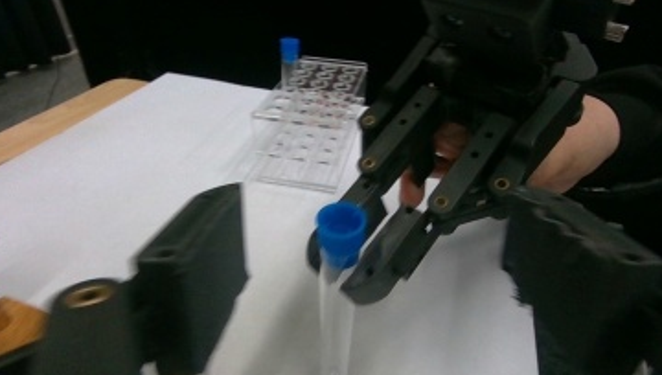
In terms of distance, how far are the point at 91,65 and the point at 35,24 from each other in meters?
1.095

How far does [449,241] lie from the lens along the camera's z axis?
1.099ft

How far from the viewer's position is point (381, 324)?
26.7 centimetres

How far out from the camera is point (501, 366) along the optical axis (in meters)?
0.245

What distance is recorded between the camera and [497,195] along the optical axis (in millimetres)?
147

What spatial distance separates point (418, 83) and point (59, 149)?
1.332 feet

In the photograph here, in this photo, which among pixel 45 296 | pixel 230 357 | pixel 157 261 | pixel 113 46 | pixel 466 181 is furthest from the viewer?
pixel 113 46

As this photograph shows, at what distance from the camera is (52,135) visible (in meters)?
0.488

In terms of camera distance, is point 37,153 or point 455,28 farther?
point 37,153

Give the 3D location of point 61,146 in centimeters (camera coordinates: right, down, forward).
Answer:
(-29.0, -4.4, 43.4)

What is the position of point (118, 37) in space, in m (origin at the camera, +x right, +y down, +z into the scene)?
(-0.703, -0.497, 1.342)

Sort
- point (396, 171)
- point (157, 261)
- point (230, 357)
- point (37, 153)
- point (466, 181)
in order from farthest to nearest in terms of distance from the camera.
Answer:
point (37, 153) → point (230, 357) → point (396, 171) → point (466, 181) → point (157, 261)

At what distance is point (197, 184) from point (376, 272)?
28.8 centimetres

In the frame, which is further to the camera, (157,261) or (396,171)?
(396,171)

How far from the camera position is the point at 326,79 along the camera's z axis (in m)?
0.430

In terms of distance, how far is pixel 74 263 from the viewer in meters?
0.301

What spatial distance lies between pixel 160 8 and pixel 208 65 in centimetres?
21.0

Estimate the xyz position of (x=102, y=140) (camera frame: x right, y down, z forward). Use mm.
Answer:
(-252, -52, 444)

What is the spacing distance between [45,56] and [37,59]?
4.2 centimetres

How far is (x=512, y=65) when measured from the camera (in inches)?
6.48

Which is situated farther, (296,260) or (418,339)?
(296,260)

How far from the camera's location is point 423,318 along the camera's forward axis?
0.272 meters

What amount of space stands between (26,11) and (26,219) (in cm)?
230.2
